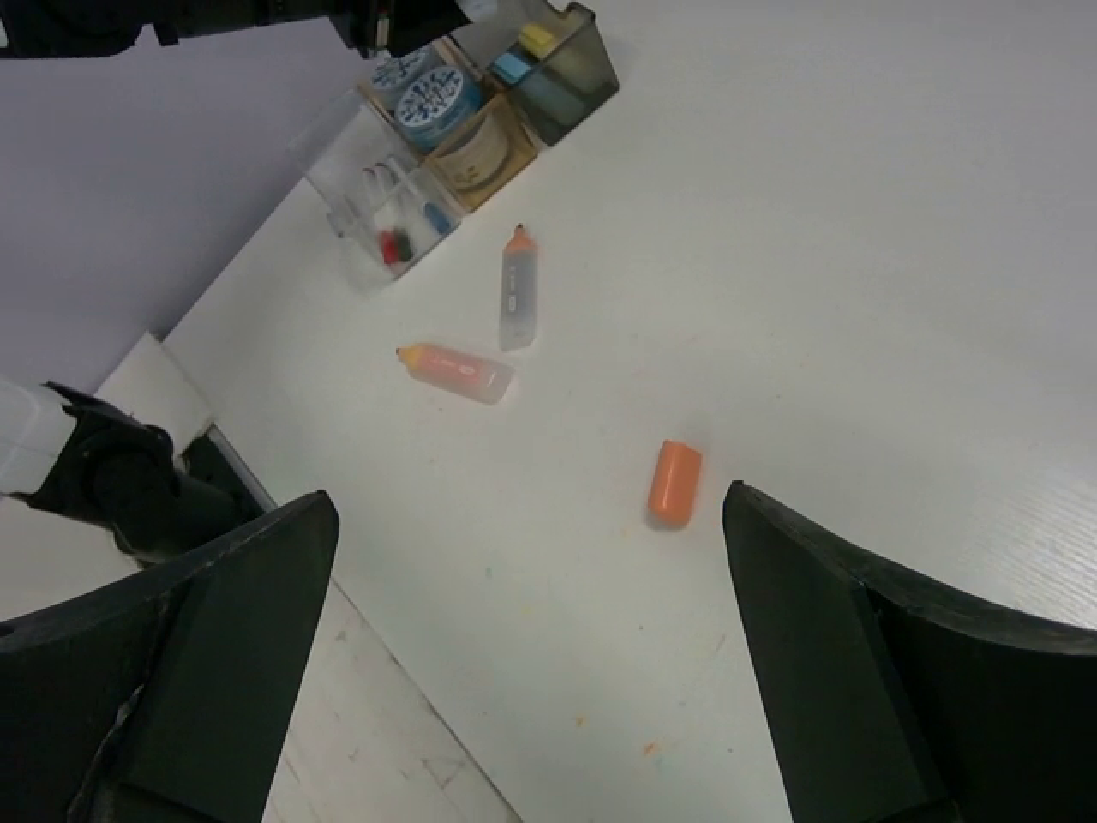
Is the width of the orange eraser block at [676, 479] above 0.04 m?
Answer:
no
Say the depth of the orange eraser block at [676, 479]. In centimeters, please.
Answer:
I'd say 35.4 cm.
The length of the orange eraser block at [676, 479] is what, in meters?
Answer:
0.042 m end to end.
